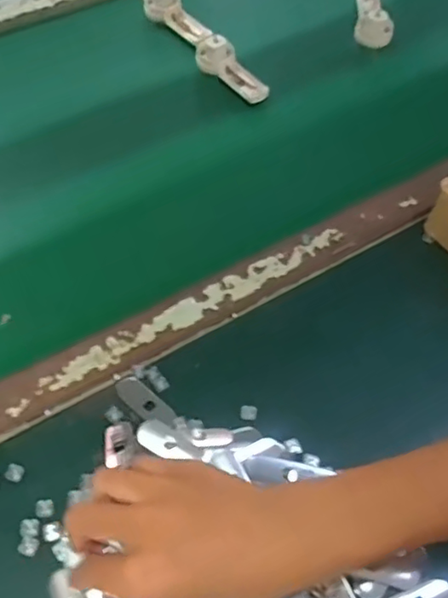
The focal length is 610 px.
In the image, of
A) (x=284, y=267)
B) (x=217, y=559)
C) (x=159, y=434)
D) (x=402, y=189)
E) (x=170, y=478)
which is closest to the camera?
(x=217, y=559)

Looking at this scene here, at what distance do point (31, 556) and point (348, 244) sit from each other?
1.094 ft

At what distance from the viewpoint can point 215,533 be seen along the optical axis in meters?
0.299

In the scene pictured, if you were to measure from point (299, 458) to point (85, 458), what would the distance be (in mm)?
144

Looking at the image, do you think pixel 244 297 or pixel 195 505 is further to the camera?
pixel 244 297

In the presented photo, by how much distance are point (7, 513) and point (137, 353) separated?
13.8cm

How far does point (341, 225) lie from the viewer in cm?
52.6

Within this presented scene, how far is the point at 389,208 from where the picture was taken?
1.779ft

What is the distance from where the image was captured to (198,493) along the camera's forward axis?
317mm

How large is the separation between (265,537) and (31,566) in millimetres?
160

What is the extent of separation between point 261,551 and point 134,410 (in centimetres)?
15.6

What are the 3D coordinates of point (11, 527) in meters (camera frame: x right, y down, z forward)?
(-0.134, 0.144, 0.380)

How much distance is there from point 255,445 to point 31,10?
542mm

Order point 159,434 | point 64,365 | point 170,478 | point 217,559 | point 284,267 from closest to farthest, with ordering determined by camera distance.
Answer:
point 217,559
point 170,478
point 159,434
point 64,365
point 284,267

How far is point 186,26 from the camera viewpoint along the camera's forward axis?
666mm

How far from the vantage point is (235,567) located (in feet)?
0.968

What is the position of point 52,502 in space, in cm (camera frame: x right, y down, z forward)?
(-11.0, 13.1, 38.9)

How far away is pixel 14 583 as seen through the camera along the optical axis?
362 millimetres

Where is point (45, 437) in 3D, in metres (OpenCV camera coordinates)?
(-0.122, 0.095, 0.414)

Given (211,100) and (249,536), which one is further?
(211,100)

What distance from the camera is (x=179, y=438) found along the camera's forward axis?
401mm

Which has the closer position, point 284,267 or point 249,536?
point 249,536

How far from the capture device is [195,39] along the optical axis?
65.8 cm
